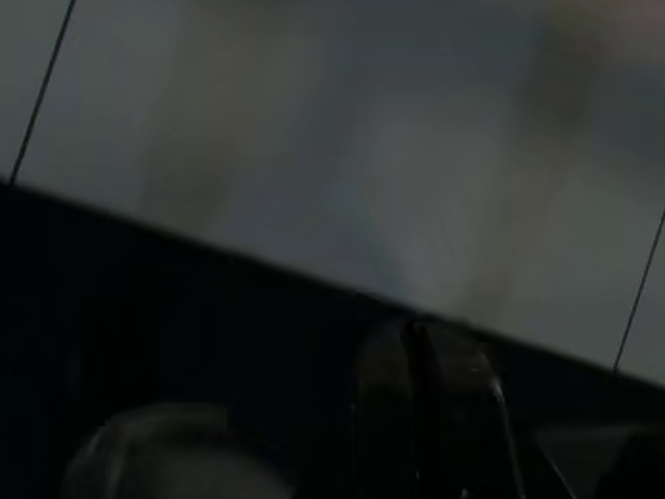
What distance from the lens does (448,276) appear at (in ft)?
2.15

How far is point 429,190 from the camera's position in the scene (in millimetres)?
639

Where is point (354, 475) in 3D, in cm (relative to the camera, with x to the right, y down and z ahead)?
(0.2, 2.2, 7.2)

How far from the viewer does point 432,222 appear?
25.32 inches

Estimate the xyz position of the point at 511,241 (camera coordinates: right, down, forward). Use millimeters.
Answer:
(160, -7, 675)

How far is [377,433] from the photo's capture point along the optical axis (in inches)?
2.99

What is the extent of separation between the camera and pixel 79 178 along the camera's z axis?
55.0 centimetres

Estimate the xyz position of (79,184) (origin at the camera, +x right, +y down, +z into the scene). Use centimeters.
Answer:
(-18.1, -4.7, 55.0)

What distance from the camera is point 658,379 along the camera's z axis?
75.1 centimetres

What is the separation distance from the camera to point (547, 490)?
7.2 centimetres

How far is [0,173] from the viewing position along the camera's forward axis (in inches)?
21.02

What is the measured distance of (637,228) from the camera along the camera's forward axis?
72.6 cm
